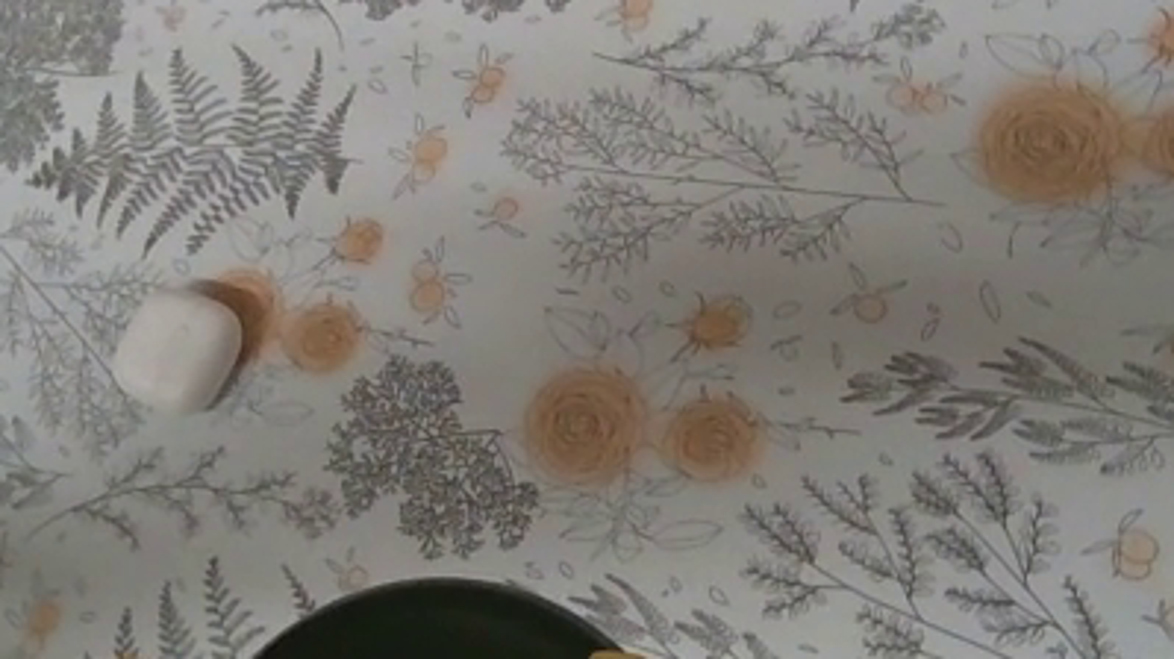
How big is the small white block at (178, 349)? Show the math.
True size ≈ 4.3 cm
Opposite edges: (152, 403), (205, 298)
Size in the image = √((205 − 152)² + (403 − 298)²) = 118 px
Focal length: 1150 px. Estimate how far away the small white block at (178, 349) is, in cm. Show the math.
Distance = focal length × true size ÷ size in the image = 1150 × 4.3 ÷ 118 = 41.9 cm
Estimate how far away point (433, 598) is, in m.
0.114
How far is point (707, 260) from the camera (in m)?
0.386
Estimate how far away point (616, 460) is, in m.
0.370
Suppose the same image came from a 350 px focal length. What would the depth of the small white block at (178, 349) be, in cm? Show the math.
Distance = focal length × true size ÷ size in the image = 350 × 4.3 ÷ 118 = 12.8 cm
